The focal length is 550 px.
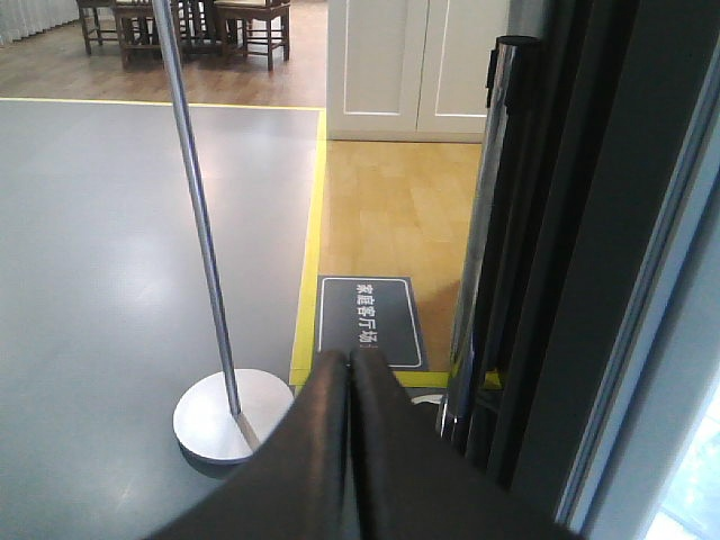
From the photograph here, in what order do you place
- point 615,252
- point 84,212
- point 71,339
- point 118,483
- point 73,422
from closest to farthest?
point 615,252
point 118,483
point 73,422
point 71,339
point 84,212

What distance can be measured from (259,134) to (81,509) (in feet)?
7.272

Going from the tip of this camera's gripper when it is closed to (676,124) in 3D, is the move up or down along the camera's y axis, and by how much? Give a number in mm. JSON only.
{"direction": "up", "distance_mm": 92}

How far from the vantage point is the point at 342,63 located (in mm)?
2790

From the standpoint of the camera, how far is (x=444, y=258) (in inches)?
75.73

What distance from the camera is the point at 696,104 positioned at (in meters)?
0.275

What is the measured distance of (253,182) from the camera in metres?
2.451

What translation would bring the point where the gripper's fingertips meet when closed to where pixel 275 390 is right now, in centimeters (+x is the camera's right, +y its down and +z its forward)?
(-16.8, 31.1, 118.3)

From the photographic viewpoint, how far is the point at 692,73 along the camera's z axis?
27.2 centimetres

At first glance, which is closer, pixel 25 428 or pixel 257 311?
pixel 25 428

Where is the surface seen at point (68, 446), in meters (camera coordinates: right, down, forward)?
(-0.606, 0.437, 1.217)

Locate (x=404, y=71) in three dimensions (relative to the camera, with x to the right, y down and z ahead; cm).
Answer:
(29.3, -88.5, 282.4)

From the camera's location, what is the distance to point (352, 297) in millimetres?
1713

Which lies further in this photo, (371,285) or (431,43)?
(431,43)

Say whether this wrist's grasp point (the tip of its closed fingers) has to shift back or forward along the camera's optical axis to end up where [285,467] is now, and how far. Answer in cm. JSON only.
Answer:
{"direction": "back", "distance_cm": 4.6}

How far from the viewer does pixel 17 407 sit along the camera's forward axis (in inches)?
51.49

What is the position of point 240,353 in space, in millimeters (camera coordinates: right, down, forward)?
(-284, 289, 1482)

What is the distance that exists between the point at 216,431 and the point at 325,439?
47.82 inches

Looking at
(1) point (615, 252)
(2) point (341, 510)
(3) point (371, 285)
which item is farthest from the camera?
(3) point (371, 285)

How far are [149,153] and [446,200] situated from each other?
1.461 metres

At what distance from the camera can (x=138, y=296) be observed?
5.569ft

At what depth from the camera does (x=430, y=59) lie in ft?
9.184

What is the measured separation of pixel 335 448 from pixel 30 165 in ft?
9.625

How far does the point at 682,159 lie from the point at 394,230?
71.11 inches

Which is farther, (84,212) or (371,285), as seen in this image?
(84,212)

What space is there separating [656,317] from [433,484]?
1.042 feet

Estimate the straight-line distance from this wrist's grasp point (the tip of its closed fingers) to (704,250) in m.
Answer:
0.263
